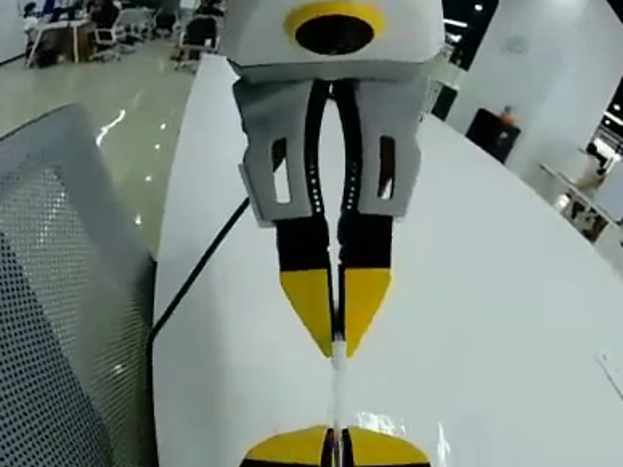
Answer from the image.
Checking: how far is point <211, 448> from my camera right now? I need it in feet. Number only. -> 0.6
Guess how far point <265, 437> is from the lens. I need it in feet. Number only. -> 0.6
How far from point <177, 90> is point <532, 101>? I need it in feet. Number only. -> 11.7
